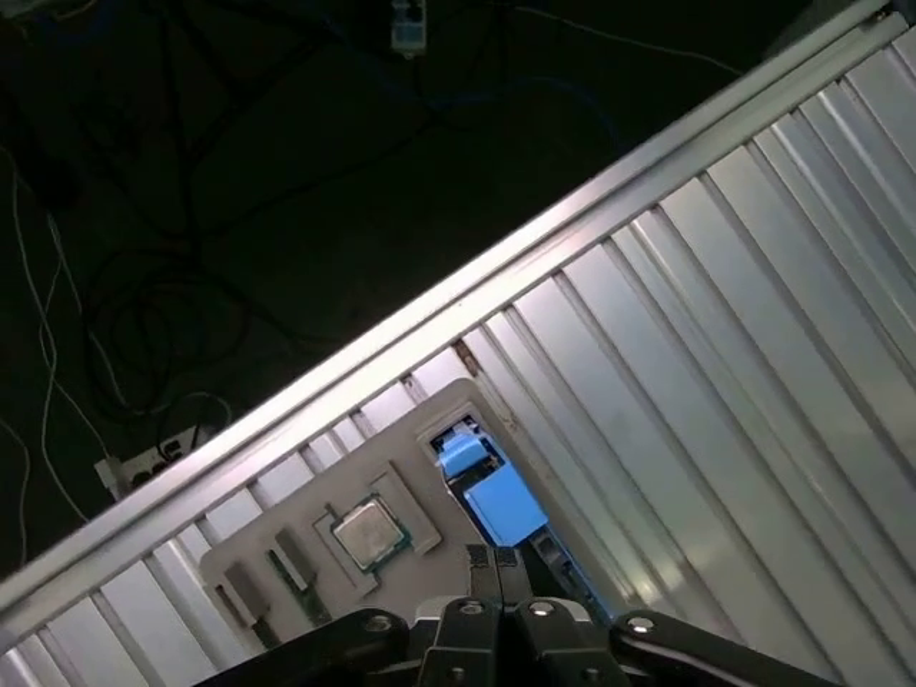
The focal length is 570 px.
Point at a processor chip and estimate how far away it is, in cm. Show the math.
Pixel: (369, 536)
Endpoints: (346, 552), (391, 516)
Span in the image = sqrt((391 - 346)**2 + (552 - 516)**2) = 58 px
Physical span ~ 3.5 cm
Distance from the camera = focal length * physical span / span in the image = 570 * 3.5 / 58 = 34.4 cm
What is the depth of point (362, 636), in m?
0.103
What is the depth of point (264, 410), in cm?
36.0
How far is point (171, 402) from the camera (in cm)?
118.7
